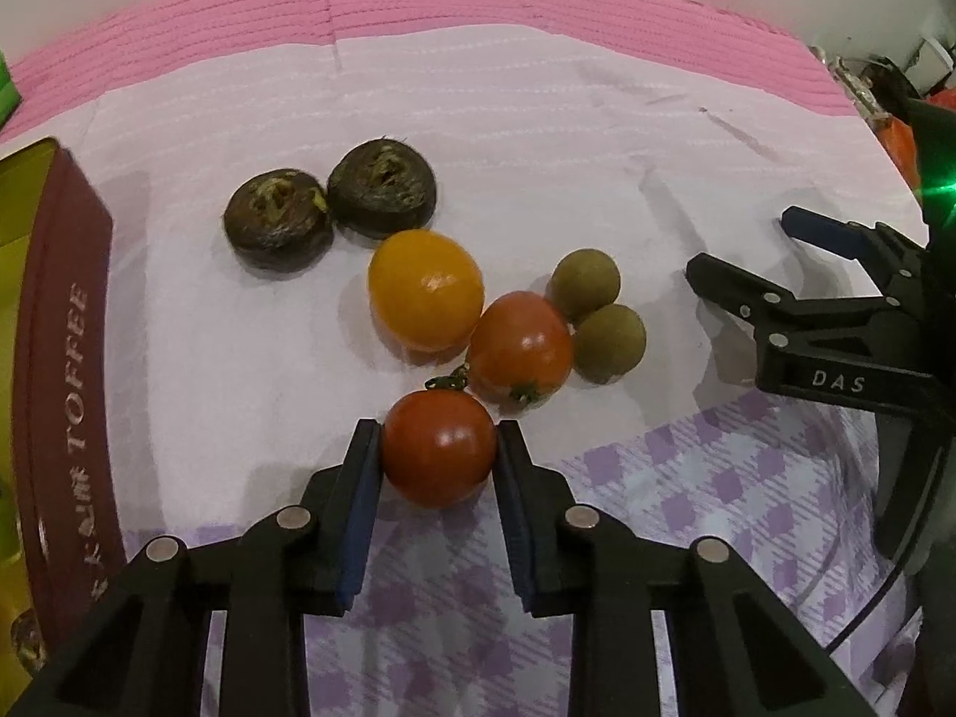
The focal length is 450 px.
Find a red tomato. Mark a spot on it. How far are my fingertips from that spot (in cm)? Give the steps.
Where the fingertips would meet: pixel (437, 436), depth ~ 13.1 cm
Red tomato: pixel (440, 448), depth ~ 10.3 cm
Ahead = object depth - fingertip depth = 10.3 - 13.1 = -2.8 cm
Right of the fingertips ~ 0.1 cm
Down from the fingertips ~ -0.4 cm
Straight-line distance = sqrt(ahead**2 + right**2 + down**2) = sqrt((-2.8)**2 + 0.1**2 + (-0.4)**2) = 2.8 cm
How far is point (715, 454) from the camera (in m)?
0.142
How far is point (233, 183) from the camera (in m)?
0.172
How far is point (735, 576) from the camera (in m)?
0.055
